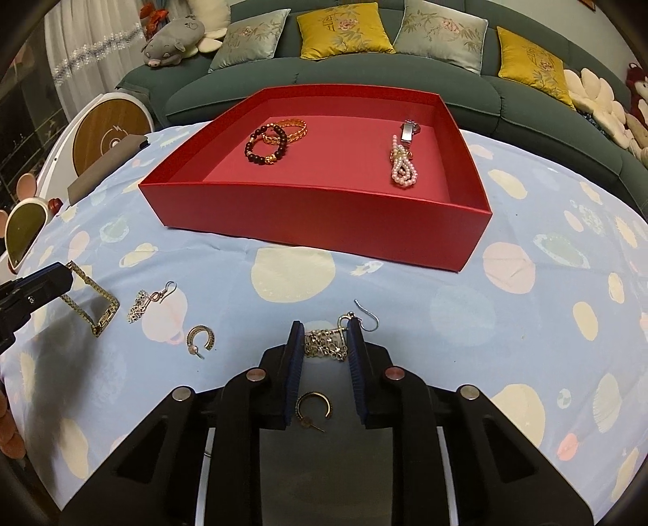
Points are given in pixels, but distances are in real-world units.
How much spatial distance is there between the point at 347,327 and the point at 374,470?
2.86 inches

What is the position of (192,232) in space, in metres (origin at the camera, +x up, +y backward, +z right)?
(0.024, -0.182, -0.107)

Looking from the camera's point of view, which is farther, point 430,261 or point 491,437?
point 430,261

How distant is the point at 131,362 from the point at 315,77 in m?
0.896

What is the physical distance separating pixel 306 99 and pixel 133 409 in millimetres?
374

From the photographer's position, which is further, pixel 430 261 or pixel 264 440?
pixel 430 261

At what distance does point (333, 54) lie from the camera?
0.801m

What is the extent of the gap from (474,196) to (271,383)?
140mm

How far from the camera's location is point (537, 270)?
0.133 meters

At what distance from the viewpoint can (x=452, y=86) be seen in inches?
22.24

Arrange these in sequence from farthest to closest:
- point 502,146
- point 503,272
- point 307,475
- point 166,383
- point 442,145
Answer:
point 502,146 → point 442,145 → point 503,272 → point 166,383 → point 307,475

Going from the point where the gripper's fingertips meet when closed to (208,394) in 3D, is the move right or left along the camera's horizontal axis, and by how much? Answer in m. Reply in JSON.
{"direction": "left", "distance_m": 0.042}

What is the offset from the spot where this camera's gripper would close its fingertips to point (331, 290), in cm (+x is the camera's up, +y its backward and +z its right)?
(2.0, -1.2, 0.3)

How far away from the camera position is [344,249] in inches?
6.00

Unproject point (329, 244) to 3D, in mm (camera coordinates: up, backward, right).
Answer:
(11, -152, 3)

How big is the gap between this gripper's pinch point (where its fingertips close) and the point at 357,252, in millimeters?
51

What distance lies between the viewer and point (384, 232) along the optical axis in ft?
0.426

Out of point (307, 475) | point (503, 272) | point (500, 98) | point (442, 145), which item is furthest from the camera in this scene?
point (500, 98)

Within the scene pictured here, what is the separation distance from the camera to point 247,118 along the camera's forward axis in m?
0.268

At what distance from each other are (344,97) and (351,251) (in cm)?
24.0

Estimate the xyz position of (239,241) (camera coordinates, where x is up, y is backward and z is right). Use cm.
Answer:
(1.5, -17.0, -6.0)

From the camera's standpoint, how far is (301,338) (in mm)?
112

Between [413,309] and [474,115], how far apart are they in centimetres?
80.4

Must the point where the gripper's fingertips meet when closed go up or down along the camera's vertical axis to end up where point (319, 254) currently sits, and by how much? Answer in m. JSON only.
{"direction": "up", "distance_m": 0.041}

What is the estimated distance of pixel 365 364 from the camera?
0.086 metres

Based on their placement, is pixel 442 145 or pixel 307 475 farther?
pixel 442 145

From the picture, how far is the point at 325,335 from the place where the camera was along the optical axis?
0.411ft
